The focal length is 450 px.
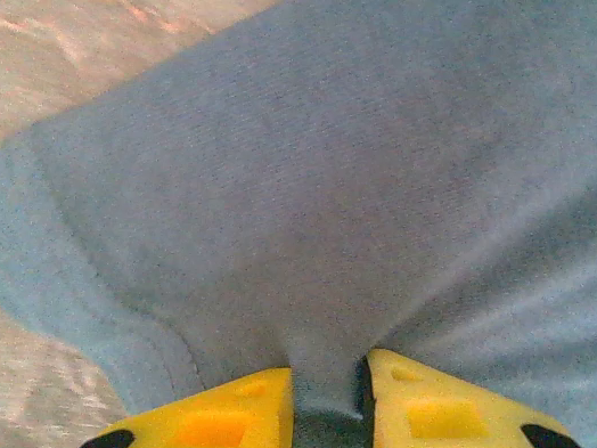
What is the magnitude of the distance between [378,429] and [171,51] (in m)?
0.065

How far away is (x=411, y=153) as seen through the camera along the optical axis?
6.8cm

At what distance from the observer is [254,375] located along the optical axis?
8.5 cm

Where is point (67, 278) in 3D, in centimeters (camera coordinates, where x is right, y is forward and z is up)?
(-4.3, 8.5, -1.0)

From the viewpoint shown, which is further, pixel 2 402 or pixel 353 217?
pixel 2 402

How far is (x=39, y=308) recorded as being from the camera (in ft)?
0.297

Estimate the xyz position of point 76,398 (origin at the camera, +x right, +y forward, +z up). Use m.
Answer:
(-0.054, 0.113, -0.043)

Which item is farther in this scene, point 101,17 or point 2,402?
point 2,402

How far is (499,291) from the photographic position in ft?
0.251

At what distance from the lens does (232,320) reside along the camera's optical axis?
8.4cm

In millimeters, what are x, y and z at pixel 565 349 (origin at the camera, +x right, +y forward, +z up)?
(50, 81, -23)

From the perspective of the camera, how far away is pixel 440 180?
6.9 centimetres

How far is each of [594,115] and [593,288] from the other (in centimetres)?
3.1

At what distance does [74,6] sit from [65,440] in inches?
4.29

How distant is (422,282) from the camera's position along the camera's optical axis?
0.077m

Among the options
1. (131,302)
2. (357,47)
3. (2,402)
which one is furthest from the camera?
(2,402)

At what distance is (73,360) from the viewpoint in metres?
0.107

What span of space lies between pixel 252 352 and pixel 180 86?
50 mm

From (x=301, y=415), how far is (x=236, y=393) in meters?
0.026

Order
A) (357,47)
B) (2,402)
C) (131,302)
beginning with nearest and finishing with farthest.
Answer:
(357,47)
(131,302)
(2,402)

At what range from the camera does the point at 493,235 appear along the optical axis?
0.072 metres

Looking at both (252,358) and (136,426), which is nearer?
(136,426)
